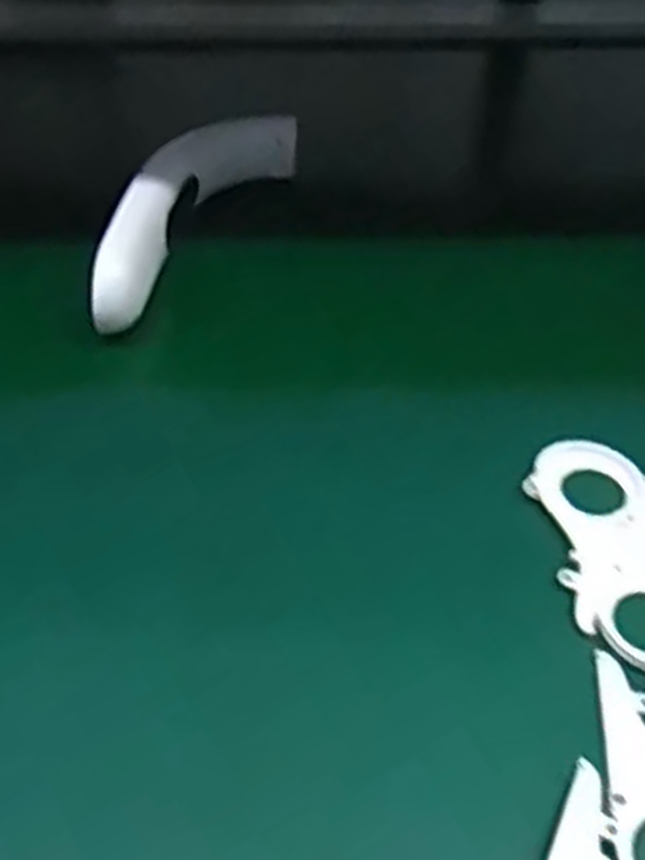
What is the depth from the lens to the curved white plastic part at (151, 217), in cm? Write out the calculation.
Edges: (89, 315), (295, 118)
Actual size across the line of sight ≈ 16.4 cm
Size in pixels = √((295 - 89)² + (315 - 118)²) = 285 px
Focal length ≈ 1000 px
Depth = focal length · actual size / size in pixels = 1000 · 16.4 / 285 = 57.5 cm
